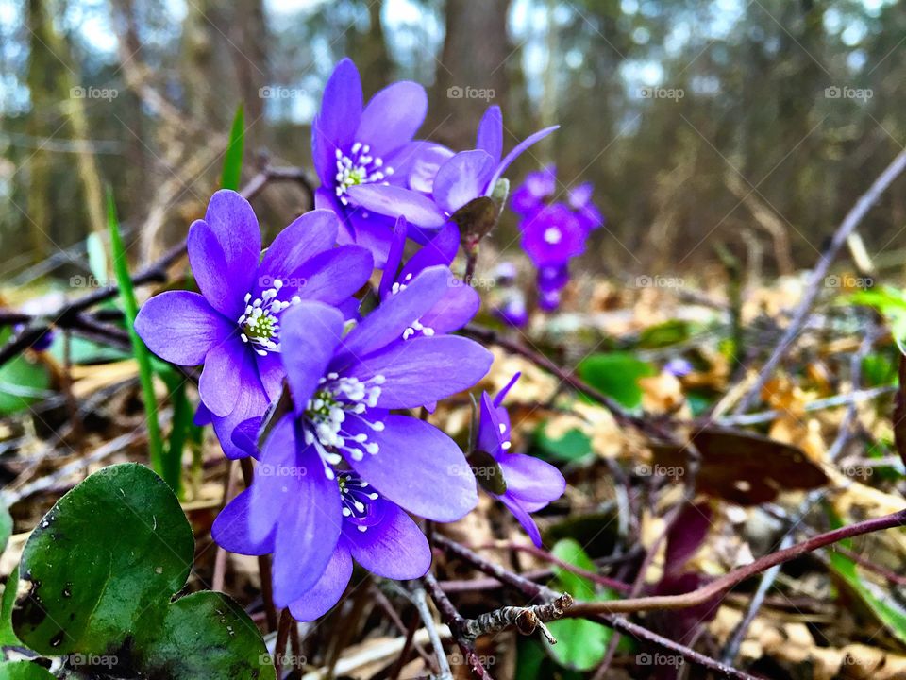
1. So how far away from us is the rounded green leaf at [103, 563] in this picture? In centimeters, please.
8.1
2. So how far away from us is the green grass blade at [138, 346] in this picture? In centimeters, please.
10.6
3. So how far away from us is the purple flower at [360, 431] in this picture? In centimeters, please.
8.0
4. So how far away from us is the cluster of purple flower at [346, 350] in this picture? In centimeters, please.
7.6
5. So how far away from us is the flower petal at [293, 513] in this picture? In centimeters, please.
7.0
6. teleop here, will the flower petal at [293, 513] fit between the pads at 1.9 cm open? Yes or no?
yes
